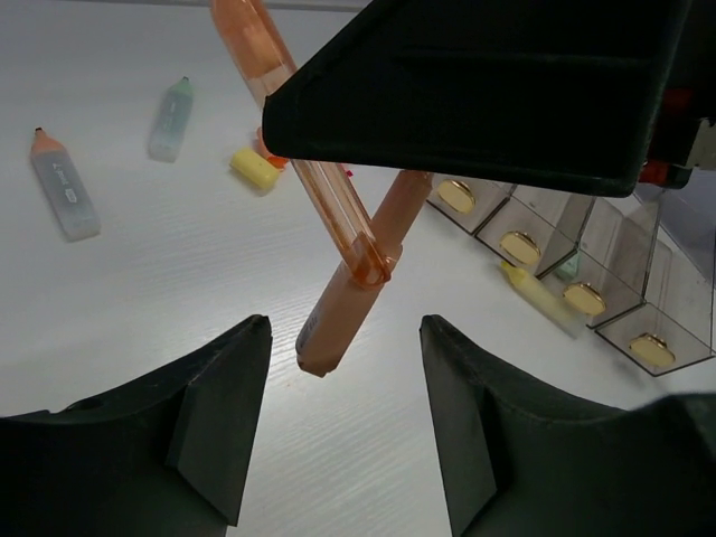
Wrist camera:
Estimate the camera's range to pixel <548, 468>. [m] 0.054
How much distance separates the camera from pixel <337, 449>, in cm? 29.9
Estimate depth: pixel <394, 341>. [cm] 35.8
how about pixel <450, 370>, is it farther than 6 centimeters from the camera Yep
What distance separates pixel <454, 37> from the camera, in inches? 3.6
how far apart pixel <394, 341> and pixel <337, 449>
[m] 0.098
